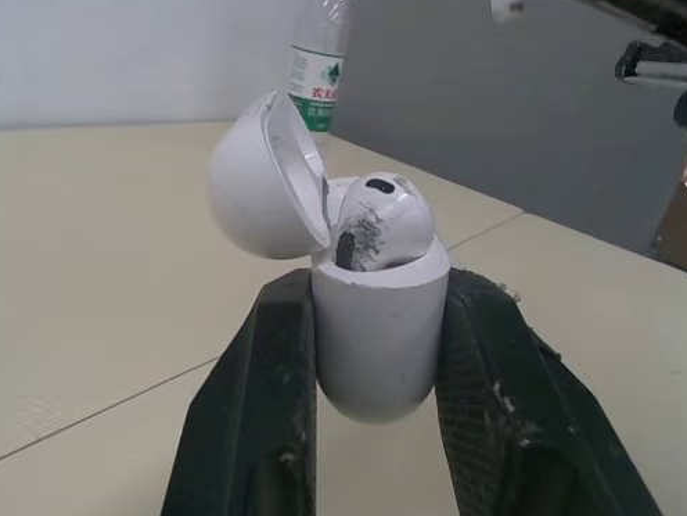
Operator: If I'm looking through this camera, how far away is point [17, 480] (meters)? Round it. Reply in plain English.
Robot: Point [17, 480] sits 0.19 meters from the camera.
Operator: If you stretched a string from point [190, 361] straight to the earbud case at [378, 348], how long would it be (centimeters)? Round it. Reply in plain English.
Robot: The distance separating point [190, 361] and the earbud case at [378, 348] is roughly 21 centimeters.
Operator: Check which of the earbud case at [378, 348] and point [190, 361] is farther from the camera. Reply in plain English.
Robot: Depth comparison of the earbud case at [378, 348] and point [190, 361]: the farther is point [190, 361].
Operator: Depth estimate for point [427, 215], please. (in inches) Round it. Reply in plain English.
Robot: The range from the camera to point [427, 215] is 3 inches.
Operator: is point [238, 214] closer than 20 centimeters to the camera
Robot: yes
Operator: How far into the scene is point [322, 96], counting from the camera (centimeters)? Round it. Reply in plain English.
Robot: Point [322, 96] appears at a camera distance of 67 centimeters.
